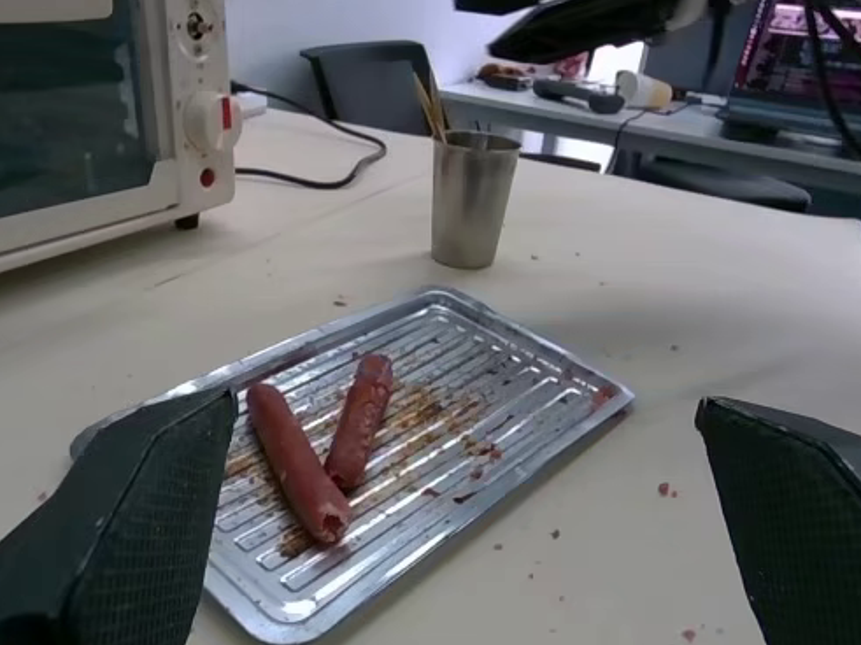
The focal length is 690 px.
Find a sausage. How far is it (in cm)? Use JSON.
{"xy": [318, 502], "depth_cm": 24.6}
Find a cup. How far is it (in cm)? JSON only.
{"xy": [474, 165], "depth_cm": 47.2}
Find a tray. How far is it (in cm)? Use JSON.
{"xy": [488, 402], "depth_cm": 33.0}
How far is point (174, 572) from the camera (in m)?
0.077
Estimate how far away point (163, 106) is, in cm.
42.8
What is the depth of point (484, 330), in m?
0.398
